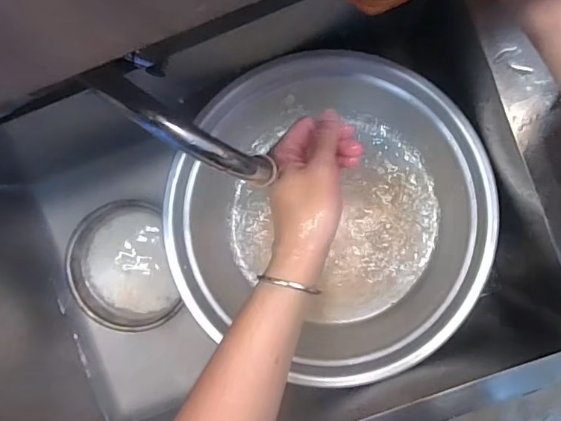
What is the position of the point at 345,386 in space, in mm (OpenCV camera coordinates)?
(84, 224, 571)

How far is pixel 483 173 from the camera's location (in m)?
0.551

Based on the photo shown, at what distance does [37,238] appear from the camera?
0.784m

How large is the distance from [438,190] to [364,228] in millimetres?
133

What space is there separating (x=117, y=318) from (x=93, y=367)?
11.1cm

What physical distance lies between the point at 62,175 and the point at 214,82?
1.060 feet

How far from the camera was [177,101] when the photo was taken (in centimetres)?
66.3

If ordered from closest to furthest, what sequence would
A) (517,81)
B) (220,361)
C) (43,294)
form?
(220,361) < (517,81) < (43,294)

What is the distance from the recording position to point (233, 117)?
639 mm

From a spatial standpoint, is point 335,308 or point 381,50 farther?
point 335,308

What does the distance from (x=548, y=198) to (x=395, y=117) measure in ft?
1.045

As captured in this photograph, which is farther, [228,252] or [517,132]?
[228,252]

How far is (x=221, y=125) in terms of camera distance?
0.639 meters

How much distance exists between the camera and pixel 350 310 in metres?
0.724

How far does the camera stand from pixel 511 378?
465mm

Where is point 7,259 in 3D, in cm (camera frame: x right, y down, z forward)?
(-42.7, 7.7, 74.9)

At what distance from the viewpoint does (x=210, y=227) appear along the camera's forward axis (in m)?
0.761

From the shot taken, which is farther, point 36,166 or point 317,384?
point 36,166

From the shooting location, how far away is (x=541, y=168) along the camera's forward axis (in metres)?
0.449

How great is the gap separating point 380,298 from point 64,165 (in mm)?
567

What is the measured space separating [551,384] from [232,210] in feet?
1.663

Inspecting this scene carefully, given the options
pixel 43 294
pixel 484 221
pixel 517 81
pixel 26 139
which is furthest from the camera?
pixel 43 294

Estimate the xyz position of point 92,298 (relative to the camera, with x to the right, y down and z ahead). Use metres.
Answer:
(-0.307, 0.144, 0.768)
